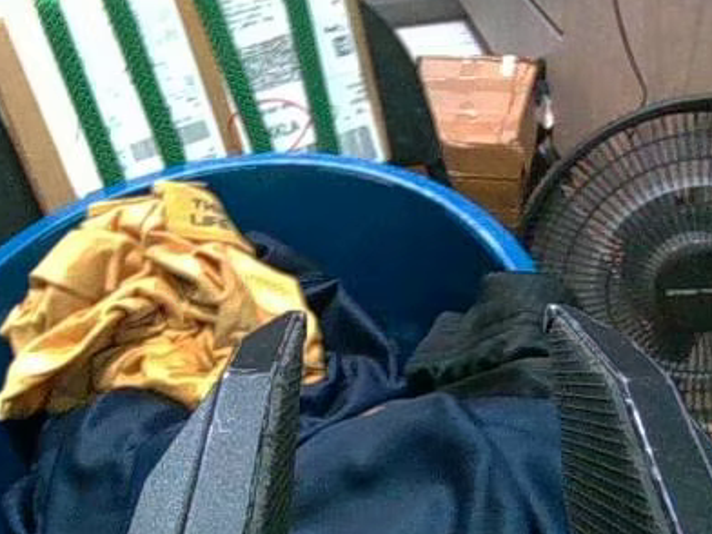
**Question:** Locate the yellow garment and estimate the distance from the camera (m). Not visible? Then just say 'null'.
**Answer:** 149,296, 0.371 m

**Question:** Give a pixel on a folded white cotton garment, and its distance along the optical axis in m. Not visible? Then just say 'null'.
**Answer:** null

